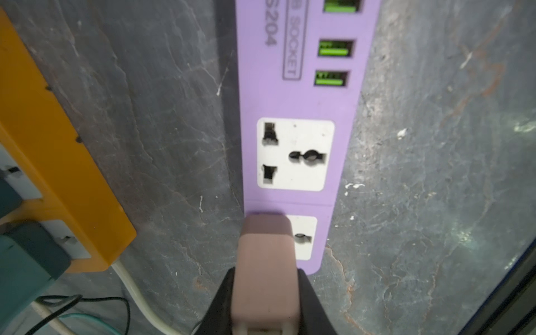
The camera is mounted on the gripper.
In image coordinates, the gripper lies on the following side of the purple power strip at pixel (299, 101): left.
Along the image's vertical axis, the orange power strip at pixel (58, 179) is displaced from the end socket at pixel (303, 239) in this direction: up.
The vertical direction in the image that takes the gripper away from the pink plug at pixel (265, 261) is down.
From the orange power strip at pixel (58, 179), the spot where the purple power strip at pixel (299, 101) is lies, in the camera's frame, 5.4 in right, 1.2 in up and 1.4 in back.
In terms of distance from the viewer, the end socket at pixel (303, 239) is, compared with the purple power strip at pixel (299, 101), farther.
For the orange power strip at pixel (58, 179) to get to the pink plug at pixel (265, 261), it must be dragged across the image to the right.
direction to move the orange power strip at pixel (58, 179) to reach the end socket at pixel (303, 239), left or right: right
